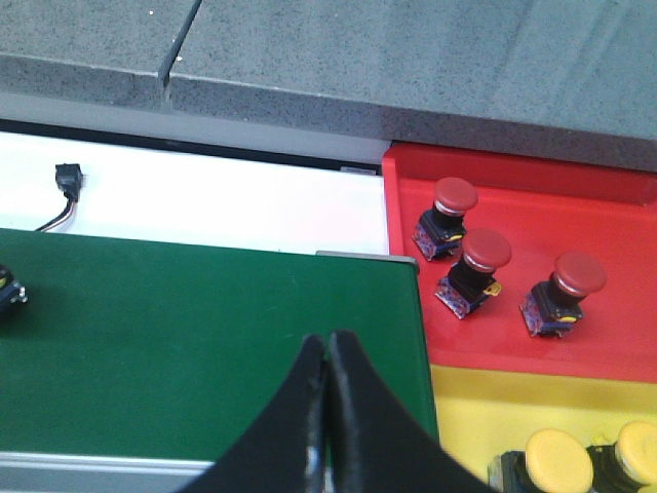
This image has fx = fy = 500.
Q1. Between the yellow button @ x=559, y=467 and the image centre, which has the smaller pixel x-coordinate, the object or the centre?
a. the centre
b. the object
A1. a.

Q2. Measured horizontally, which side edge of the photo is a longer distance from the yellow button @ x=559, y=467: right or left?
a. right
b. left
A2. b.

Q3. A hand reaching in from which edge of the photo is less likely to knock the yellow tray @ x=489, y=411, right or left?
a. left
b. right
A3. a.

